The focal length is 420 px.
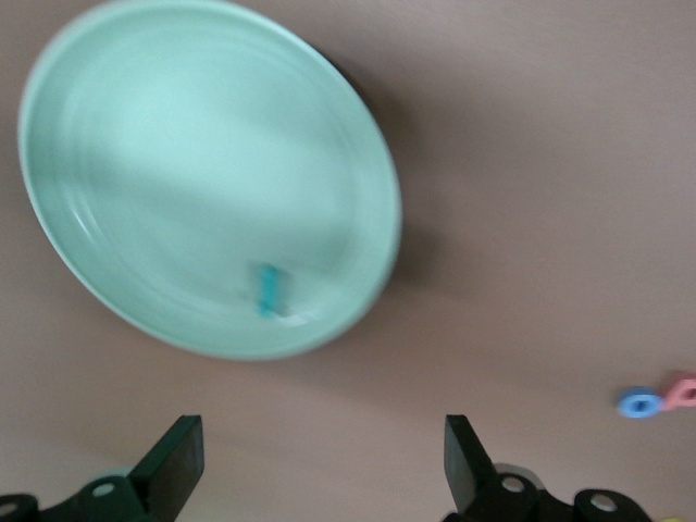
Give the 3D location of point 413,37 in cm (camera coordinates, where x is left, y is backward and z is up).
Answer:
(-3.0, -19.9, 10.8)

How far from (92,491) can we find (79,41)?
7.27 inches

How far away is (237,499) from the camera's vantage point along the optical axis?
404 millimetres

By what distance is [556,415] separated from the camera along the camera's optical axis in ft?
1.034

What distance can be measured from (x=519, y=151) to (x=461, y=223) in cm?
4.9

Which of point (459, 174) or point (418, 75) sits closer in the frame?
point (418, 75)

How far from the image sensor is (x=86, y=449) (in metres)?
0.383

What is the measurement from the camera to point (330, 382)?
0.316 meters

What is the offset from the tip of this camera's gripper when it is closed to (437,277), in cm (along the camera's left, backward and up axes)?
(-6.4, -9.9, 5.5)

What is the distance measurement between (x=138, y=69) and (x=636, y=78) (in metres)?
0.240

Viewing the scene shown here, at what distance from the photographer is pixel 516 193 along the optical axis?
0.763ft

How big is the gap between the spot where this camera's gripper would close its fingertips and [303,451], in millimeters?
219

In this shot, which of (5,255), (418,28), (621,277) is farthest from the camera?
(5,255)

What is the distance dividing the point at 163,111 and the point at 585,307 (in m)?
0.273

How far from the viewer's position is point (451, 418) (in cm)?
14.5

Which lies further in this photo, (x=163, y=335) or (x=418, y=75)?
(x=163, y=335)

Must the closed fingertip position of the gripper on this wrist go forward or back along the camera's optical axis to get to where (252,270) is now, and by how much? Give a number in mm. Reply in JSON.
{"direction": "forward", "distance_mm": 101}

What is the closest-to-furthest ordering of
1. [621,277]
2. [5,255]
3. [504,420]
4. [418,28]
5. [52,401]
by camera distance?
[418,28], [621,277], [5,255], [504,420], [52,401]

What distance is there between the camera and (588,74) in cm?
20.1

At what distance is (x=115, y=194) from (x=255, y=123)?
0.096m

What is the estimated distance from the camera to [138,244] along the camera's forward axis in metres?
0.260

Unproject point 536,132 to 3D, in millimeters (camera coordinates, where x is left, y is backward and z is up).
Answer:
(-95, -216, 69)

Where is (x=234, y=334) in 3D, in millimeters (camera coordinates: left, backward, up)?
(77, -277, -45)

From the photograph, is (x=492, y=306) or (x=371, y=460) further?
(x=371, y=460)

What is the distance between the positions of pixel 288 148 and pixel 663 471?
38.3 centimetres

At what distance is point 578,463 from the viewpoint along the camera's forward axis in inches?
13.43

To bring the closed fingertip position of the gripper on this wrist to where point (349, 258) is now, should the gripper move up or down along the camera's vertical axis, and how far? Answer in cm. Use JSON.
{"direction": "up", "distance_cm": 6.7}
